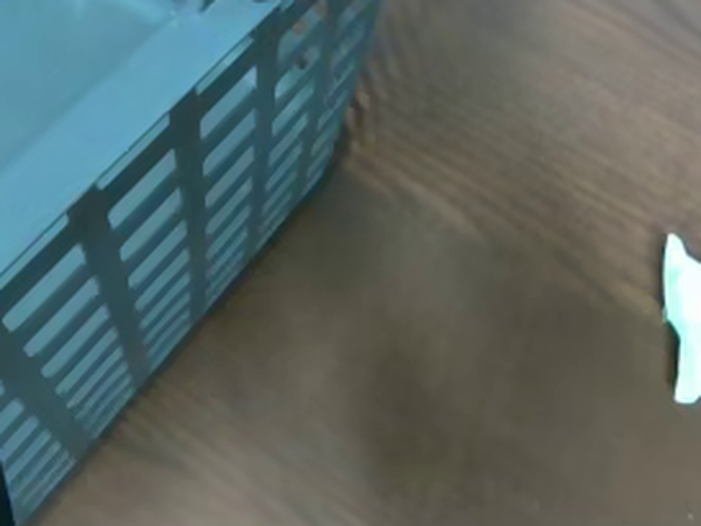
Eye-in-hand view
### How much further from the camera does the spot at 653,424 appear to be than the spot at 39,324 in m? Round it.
0.20

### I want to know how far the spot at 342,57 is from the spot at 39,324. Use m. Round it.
0.16

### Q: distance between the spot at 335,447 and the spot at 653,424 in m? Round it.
0.16

